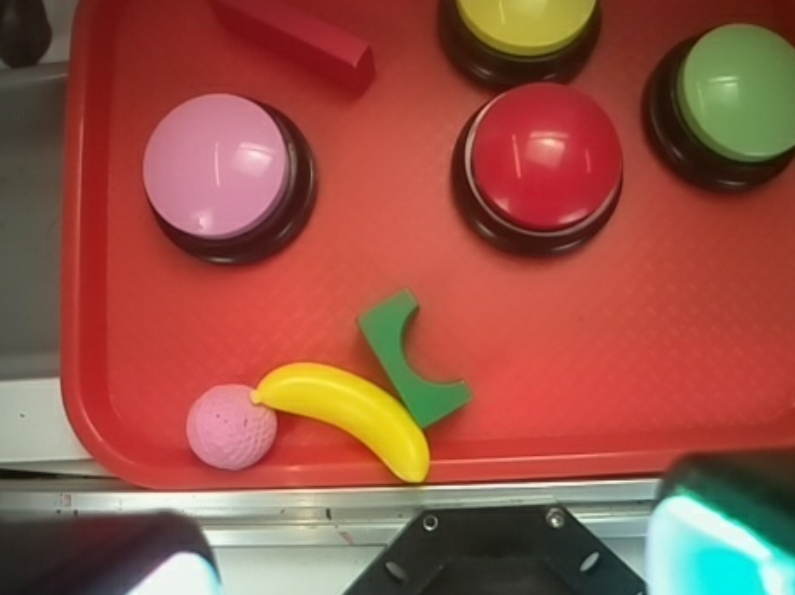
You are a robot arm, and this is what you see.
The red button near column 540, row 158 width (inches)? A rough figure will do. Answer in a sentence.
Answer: Width-wise, the red button near column 540, row 158 comes in at 3 inches.
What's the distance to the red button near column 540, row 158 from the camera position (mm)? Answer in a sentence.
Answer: Relative to the camera, the red button near column 540, row 158 sits at a depth of 274 millimeters.
